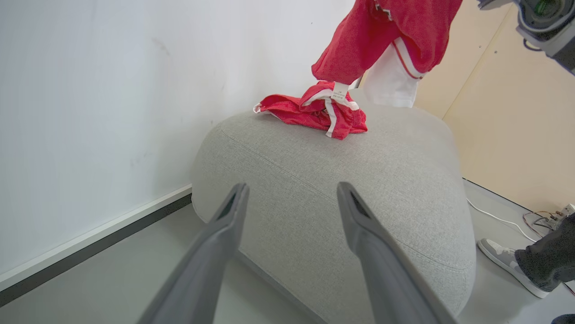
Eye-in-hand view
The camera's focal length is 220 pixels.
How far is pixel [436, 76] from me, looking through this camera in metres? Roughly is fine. 1.35m.
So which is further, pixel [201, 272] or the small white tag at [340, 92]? The small white tag at [340, 92].
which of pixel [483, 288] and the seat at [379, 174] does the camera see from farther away Pixel [483, 288].
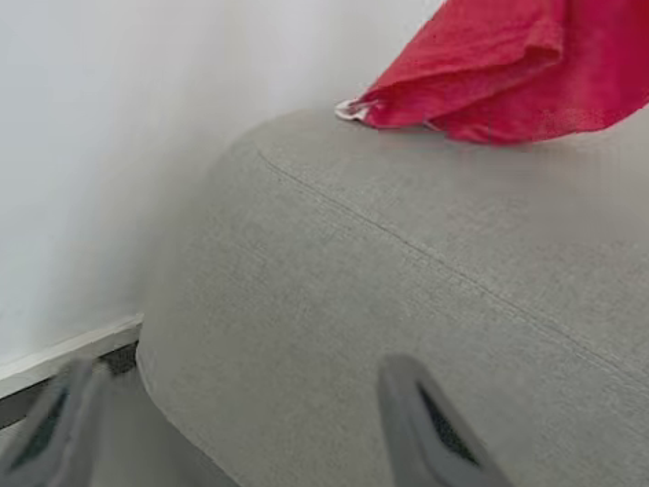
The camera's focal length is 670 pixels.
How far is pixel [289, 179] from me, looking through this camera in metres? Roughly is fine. 0.44m.
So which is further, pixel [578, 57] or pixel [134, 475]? Pixel [134, 475].
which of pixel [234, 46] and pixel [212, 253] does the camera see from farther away Pixel [234, 46].
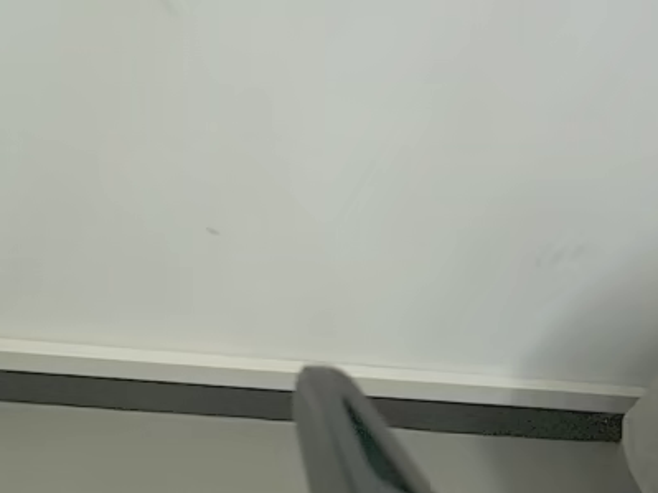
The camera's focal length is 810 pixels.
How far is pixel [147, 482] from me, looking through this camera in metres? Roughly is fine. 0.66m.
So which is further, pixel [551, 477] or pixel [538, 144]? Pixel [551, 477].
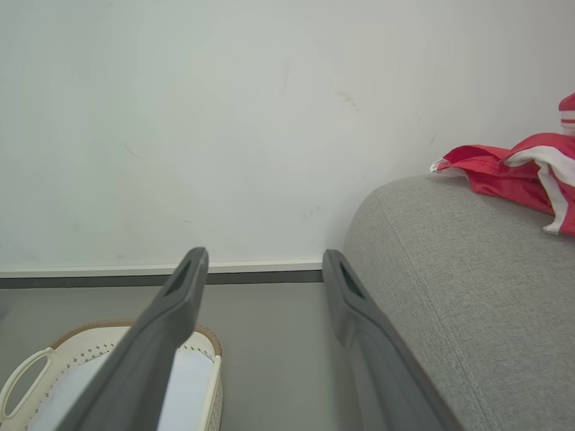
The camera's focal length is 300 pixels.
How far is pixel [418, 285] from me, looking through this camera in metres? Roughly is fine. 0.29m.
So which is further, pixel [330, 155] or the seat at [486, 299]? Pixel [330, 155].
